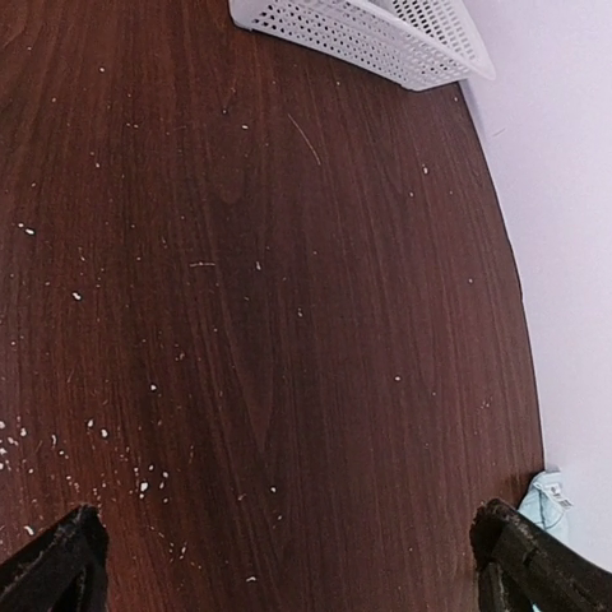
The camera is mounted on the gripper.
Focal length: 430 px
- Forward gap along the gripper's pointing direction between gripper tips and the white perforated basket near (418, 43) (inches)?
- approx. 15.3in
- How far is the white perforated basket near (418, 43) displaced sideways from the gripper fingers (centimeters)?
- 13.6cm to the right
